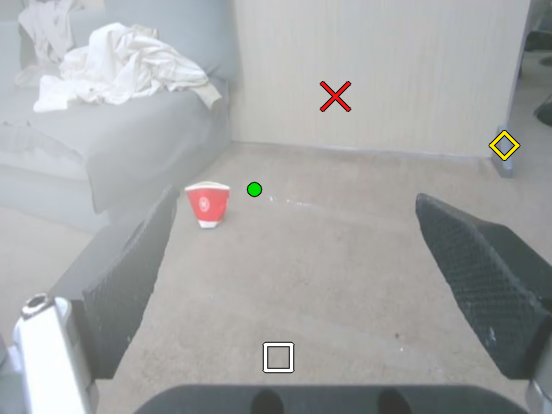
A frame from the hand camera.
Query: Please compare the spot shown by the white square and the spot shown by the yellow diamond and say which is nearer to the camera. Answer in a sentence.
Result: The spot shown by the white square is closest.
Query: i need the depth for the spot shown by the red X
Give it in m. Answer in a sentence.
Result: The depth is 1.244 metres.
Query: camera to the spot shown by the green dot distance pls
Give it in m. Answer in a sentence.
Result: The depth is 1.114 metres.
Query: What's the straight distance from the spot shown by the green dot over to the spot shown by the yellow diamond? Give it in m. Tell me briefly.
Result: Roughly 0.946 metres.
